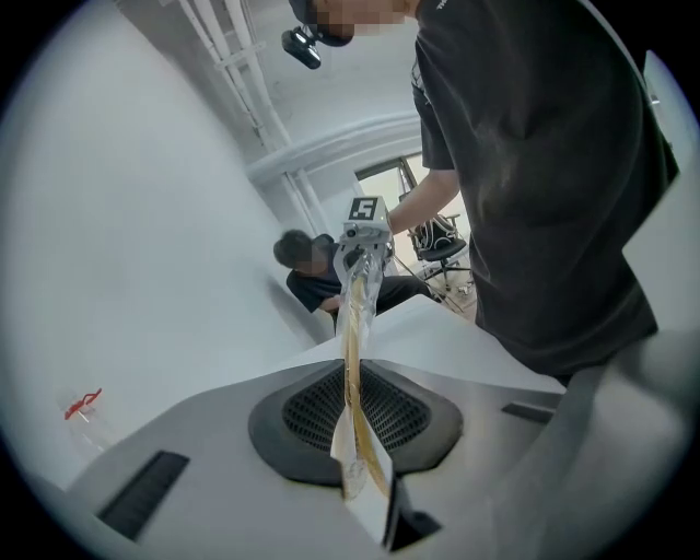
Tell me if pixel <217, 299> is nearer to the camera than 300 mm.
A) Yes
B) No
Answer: B)
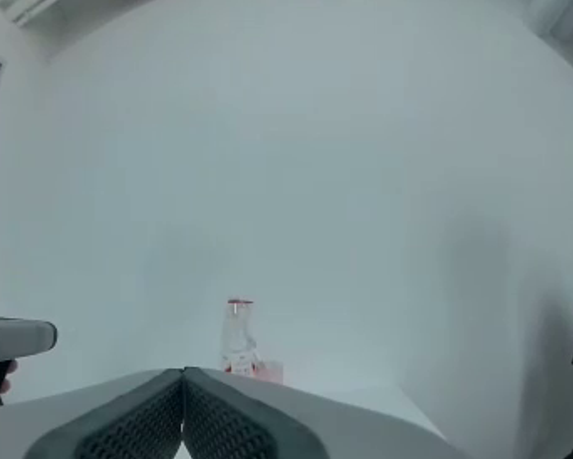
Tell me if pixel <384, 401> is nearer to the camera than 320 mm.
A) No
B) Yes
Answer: A)
